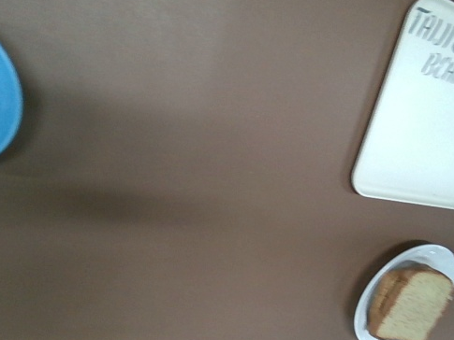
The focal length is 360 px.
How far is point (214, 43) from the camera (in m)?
0.374
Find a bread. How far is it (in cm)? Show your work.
Position in the image: (412, 296)
Opposite edges: (390, 339), (427, 266)
Apparent size = sqrt((427 - 390)^2 + (339 - 266)^2) = 82 px
Real size ≈ 14.0 cm
Depth = focal length * real size / apparent size = 360 * 14.0 / 82 = 61.5 cm
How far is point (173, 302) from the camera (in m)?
0.486
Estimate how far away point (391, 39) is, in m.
0.449
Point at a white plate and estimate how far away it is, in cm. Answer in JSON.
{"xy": [435, 255], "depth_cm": 62.3}
